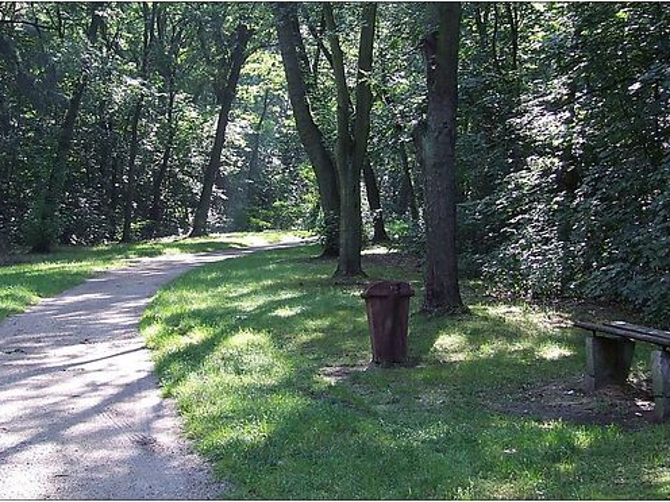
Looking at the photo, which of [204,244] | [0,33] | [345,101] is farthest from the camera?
[204,244]

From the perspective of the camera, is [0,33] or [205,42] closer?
[0,33]

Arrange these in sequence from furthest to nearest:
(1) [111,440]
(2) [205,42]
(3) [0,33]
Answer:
(2) [205,42] > (3) [0,33] > (1) [111,440]

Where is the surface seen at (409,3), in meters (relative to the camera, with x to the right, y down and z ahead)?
(1.50, -4.95, 17.25)

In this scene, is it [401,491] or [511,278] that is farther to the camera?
[511,278]

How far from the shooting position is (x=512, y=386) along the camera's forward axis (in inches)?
319

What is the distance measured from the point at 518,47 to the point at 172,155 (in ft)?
84.1

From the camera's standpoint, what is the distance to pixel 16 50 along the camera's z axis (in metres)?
23.9

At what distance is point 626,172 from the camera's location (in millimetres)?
11599

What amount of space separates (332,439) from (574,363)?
3829 millimetres

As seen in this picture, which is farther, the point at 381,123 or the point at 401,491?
the point at 381,123

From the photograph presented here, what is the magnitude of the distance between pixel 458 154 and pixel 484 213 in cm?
223

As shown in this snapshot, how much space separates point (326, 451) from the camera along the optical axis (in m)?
5.83

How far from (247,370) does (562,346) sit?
3.74 m

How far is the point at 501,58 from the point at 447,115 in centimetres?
937

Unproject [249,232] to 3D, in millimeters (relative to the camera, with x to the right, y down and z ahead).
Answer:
(-4837, -1028, 48445)

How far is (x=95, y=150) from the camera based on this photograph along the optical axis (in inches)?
1449

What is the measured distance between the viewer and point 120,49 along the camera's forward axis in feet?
125

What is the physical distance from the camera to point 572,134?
505 inches

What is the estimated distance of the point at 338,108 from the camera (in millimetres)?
17056

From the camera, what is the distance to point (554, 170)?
1455cm

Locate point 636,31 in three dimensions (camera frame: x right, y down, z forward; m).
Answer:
(3.83, -2.78, 11.03)

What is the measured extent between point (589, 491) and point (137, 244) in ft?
96.5
